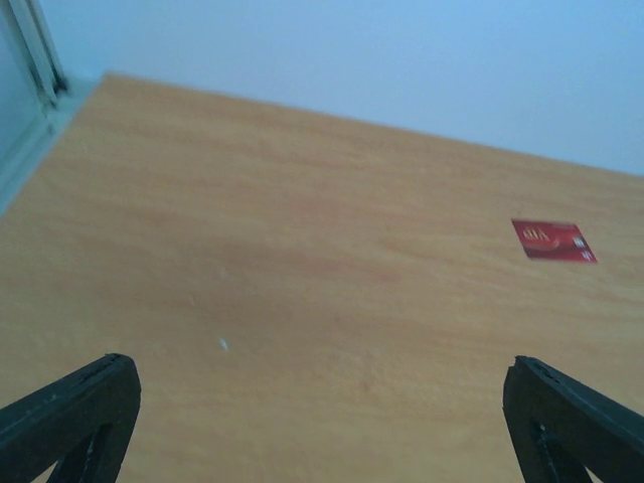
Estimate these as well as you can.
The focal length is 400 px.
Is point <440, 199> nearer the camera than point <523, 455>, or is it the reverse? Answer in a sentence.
Of point <440, 199> and point <523, 455>, the lower depth value goes to point <523, 455>.
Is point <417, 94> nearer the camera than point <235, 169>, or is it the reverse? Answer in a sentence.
Of point <417, 94> and point <235, 169>, the lower depth value goes to point <235, 169>.
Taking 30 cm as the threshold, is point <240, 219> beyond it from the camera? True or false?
True
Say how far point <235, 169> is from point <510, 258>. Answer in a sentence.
The direct distance between point <235, 169> and point <510, 258> works out to 29.3 cm.
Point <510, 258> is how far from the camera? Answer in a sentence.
The distance between the lens and point <510, 258> is 39.7 cm.
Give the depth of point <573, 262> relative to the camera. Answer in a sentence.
The distance between the lens and point <573, 262> is 41.0 cm.
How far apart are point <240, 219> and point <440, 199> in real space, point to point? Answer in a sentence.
Point <440, 199> lies at a distance from point <240, 219> of about 21.7 cm.
